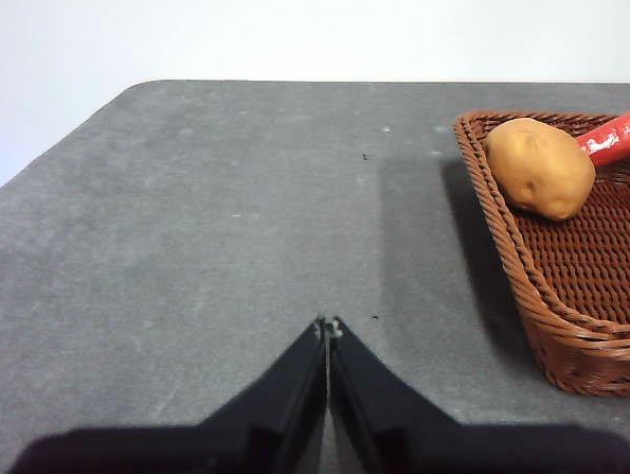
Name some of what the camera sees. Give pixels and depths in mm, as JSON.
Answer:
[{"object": "wicker basket", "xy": [532, 300], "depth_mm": 223}]

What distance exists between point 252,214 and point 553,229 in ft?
0.79

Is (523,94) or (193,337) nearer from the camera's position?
(193,337)

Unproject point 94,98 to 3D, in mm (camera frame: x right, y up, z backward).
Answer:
(-339, 214, -754)

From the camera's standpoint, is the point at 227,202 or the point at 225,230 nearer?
the point at 225,230

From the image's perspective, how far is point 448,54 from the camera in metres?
0.69

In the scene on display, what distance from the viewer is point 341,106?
2.078ft

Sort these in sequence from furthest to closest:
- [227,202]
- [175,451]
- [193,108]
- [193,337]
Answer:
[193,108], [227,202], [193,337], [175,451]

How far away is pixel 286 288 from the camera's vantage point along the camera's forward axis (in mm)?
327

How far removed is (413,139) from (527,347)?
0.31 meters

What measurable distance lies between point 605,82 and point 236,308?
2.183 feet

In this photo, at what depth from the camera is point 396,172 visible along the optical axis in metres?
0.47

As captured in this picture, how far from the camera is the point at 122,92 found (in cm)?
71.1

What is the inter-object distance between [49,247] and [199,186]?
13.5 cm

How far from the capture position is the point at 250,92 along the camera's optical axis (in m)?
0.69

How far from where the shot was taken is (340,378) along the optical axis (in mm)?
99

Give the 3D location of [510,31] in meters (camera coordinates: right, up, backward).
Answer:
(0.272, 0.286, -0.665)

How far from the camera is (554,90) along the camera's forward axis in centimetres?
66.6
